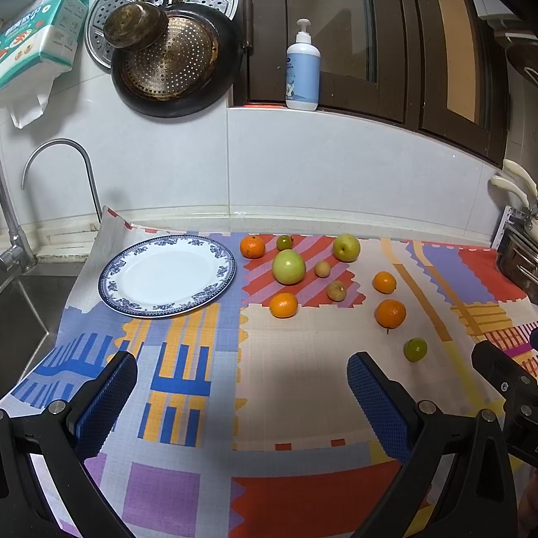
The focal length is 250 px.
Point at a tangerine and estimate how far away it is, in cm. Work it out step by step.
Position in the image: (253, 247)
Edge pixels: (239, 247), (265, 247)
Span in pixels = 265 - 239 = 26 px
Physical span ~ 4.2 cm
Depth = focal length * physical span / span in pixels = 250 * 4.2 / 26 = 40.4 cm
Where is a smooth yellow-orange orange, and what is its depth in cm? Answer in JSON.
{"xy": [390, 313], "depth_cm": 28.0}
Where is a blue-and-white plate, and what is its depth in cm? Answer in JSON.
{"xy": [165, 275], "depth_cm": 39.2}
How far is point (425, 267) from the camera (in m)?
0.41
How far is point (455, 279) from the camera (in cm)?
38.2
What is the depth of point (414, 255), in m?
0.45
